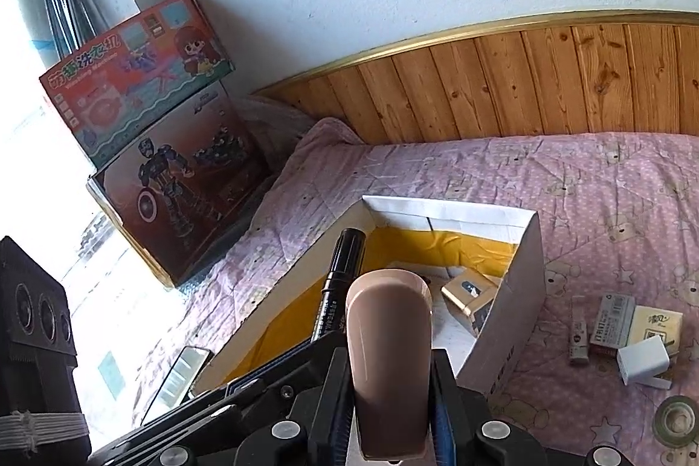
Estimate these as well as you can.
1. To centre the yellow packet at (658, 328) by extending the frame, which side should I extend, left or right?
Right.
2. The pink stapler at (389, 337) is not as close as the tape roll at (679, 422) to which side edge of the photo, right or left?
Right.
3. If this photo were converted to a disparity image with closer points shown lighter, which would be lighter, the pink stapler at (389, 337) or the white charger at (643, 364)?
The pink stapler.
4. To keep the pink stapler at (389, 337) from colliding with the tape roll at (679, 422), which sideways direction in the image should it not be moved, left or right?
Right.
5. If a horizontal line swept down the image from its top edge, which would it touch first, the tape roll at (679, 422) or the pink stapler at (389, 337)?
The pink stapler.
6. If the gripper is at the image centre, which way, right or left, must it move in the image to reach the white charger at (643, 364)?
Right.
